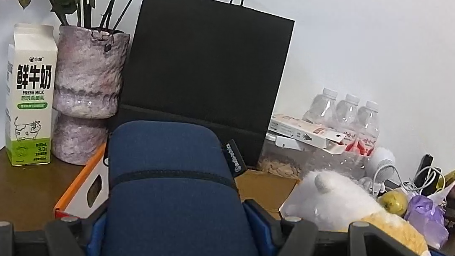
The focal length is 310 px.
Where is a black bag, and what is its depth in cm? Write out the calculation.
Position in the image: (205, 62)
Edges: (130, 53), (276, 93)
Size in pixels = √((276 − 130)² + (93 − 53)²) = 151 px
True size ≈ 24.7 cm
Depth = focal length × true size / size in pixels = 310 × 24.7 / 151 = 50.7 cm
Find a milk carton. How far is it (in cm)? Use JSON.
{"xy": [33, 51], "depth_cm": 43.3}
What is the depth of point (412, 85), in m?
0.617
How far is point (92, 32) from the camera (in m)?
0.454
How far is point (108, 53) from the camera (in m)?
0.483
